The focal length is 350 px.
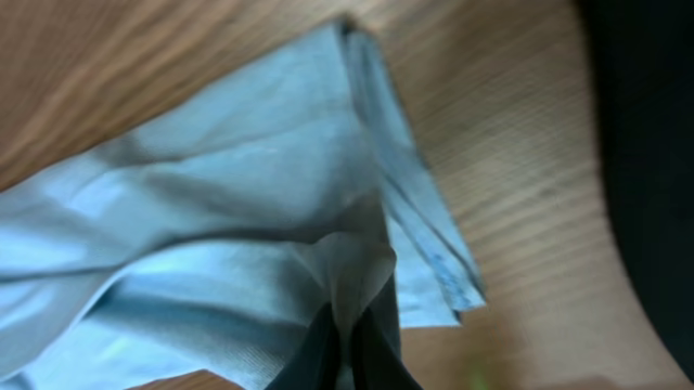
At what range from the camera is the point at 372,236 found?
0.609ft

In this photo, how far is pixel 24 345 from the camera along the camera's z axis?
291mm

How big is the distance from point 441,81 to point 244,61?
85 millimetres

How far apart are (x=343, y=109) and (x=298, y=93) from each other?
0.81 inches

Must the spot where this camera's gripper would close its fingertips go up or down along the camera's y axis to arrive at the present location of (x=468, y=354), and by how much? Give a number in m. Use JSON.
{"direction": "down", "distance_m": 0.073}

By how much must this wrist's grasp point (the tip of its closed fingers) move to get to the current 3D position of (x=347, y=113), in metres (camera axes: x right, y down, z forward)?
(0.002, -0.070, 0.057)

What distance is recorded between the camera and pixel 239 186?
0.18m

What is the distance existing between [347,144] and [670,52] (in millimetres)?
121

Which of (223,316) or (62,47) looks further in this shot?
(223,316)

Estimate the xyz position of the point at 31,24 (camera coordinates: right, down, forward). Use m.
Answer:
(-0.143, -0.078, 0.160)

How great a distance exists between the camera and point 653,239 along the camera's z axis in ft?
0.53

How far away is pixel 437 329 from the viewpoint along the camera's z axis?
0.742ft

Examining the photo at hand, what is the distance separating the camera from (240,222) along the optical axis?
0.20 m

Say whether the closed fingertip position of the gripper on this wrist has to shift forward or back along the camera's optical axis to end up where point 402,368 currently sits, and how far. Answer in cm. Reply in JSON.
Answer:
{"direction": "back", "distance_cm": 3.5}

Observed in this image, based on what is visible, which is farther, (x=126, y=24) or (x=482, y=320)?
(x=482, y=320)

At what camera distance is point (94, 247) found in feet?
0.74

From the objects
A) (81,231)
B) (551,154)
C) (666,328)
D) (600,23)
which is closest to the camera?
(600,23)

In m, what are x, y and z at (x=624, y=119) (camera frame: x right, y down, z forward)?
(0.111, -0.029, 0.138)

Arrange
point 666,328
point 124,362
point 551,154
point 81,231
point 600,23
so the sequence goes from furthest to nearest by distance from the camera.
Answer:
point 124,362 > point 81,231 > point 666,328 > point 551,154 > point 600,23

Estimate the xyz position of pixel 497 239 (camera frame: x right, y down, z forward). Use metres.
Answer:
(0.079, 0.024, 0.181)

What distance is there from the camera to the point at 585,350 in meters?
0.21

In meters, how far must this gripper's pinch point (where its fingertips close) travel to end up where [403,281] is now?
0.11

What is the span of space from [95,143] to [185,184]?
57 mm

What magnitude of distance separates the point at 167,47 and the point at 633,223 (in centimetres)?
22.6

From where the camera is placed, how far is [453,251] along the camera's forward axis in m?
0.19

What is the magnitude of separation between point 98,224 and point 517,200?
0.786ft
